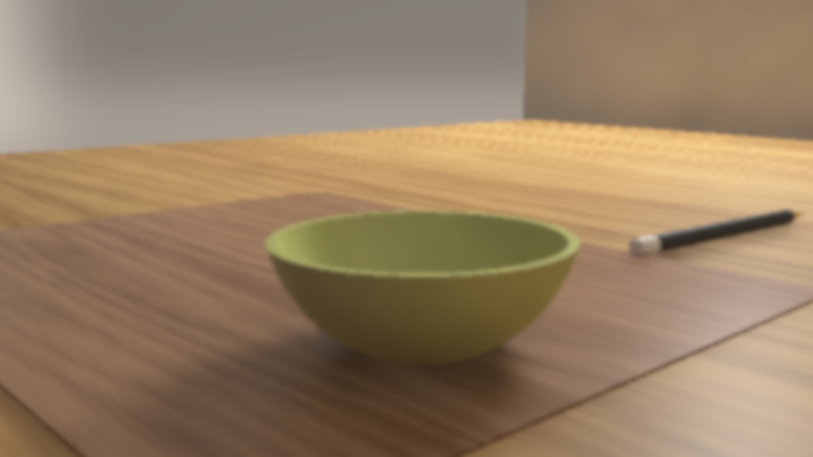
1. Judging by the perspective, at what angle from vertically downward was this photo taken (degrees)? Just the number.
79
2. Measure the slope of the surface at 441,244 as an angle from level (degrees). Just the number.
65
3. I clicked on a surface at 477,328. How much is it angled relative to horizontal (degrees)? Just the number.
55
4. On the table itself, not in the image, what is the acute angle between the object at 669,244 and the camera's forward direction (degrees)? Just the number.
54
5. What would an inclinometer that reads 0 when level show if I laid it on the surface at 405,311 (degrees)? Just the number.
65
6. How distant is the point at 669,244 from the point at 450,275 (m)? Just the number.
0.190
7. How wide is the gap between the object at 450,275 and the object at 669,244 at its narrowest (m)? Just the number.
0.099
